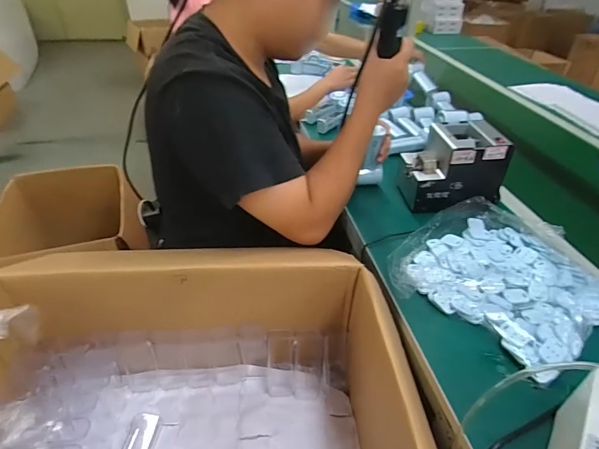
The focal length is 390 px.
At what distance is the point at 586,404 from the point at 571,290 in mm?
308

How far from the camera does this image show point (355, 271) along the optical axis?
524mm

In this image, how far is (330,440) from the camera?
0.53m

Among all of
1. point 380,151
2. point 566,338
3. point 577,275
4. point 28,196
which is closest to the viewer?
point 566,338

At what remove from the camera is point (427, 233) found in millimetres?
740

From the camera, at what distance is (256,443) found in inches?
20.71

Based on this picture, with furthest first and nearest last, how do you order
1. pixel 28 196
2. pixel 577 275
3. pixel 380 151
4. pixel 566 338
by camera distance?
pixel 28 196 → pixel 380 151 → pixel 577 275 → pixel 566 338

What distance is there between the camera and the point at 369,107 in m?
0.64

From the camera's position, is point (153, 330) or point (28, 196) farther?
point (28, 196)

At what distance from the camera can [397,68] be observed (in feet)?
2.04

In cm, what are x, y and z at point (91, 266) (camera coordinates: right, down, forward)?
(-29.0, 6.1, 55.2)

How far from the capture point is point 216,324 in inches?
22.78

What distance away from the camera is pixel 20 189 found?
149.0 centimetres

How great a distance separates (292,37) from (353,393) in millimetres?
590

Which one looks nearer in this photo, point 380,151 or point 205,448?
point 205,448

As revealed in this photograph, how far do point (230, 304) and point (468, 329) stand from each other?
364mm

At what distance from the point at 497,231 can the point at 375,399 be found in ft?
1.47

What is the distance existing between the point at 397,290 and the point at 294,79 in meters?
1.26

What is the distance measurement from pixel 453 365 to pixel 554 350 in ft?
0.45

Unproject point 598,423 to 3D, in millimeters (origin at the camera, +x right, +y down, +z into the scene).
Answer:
(283, 188, 341)

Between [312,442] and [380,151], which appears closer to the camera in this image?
[312,442]

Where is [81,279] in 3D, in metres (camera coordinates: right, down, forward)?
(-0.292, 0.075, 0.527)

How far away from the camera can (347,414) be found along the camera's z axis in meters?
0.56
